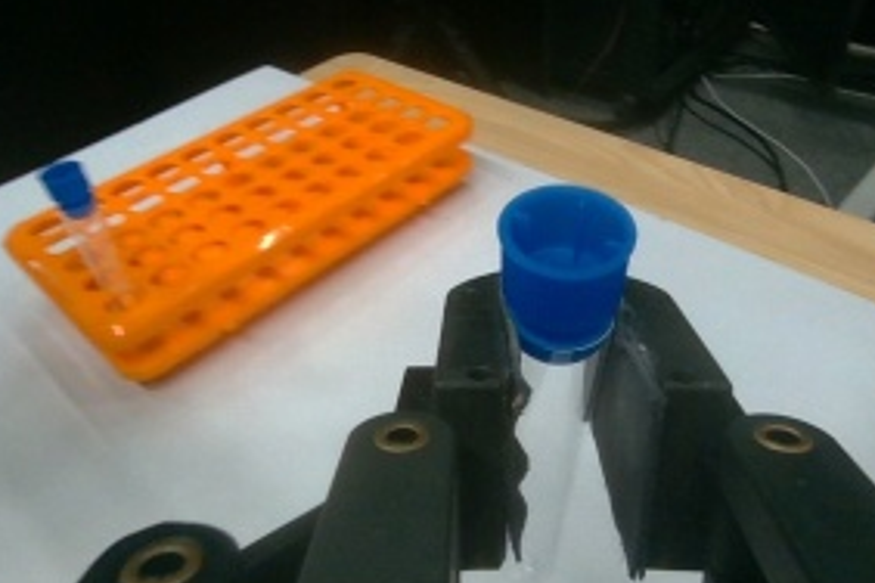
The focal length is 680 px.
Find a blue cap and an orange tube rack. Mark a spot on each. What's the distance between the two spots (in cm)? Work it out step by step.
Blue cap: at (566, 231), depth ≈ 7.2 cm
Orange tube rack: at (243, 212), depth ≈ 35.3 cm
Offset across the image ≈ 14.0 cm
Depth offset = 35.3 - 7.2 = 28.1 cm
Distance = √(offset across the image² + depth offset²) = √(14.0² + 28.1²) = 31.4 cm
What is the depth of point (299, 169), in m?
0.381
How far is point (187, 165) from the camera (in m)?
0.390
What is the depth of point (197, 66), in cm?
121.0
